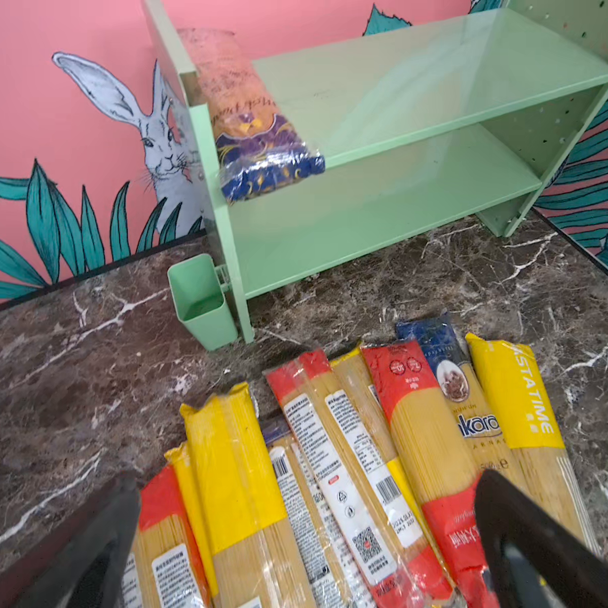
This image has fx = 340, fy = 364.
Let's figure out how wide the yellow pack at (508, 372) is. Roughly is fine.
about 0.08 meters

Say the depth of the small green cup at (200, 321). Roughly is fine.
about 0.43 meters

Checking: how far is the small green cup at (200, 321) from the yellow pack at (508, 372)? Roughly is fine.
about 0.42 meters

